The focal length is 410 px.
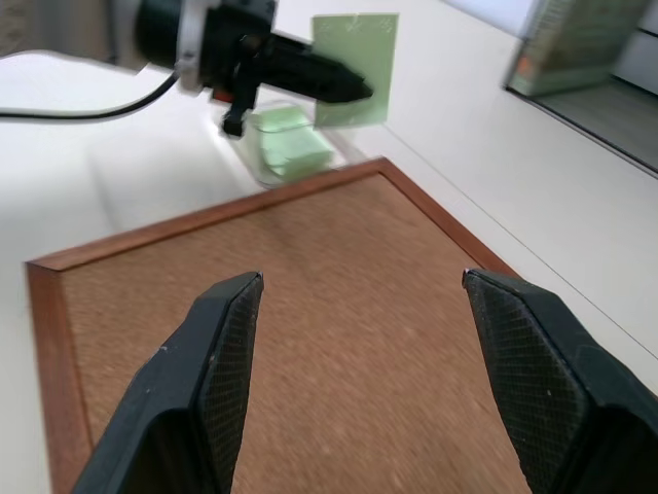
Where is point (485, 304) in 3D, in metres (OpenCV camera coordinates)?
(0.036, 0.013, 0.091)

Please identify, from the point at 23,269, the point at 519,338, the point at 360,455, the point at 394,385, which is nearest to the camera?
the point at 519,338

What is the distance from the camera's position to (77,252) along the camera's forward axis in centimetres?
26.3

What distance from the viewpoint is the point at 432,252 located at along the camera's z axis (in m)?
0.289

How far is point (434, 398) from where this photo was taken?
21.3 cm

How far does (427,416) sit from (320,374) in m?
0.059

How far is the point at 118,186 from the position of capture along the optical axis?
321 millimetres

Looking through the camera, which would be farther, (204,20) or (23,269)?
(23,269)

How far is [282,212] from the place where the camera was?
30.5cm

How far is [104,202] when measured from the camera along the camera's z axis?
30.8cm

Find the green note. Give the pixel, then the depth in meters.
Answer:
[362, 64], 0.259 meters

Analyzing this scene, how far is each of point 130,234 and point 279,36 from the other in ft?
0.532

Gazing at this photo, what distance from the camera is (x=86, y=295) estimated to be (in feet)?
0.791

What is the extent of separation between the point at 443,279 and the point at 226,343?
22.5 cm

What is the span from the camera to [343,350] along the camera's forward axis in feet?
0.752

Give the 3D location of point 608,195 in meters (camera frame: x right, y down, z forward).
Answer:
(0.270, -0.050, 0.380)

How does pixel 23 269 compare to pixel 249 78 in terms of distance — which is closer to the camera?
pixel 249 78

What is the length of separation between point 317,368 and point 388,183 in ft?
0.587

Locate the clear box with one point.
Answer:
[278,154]
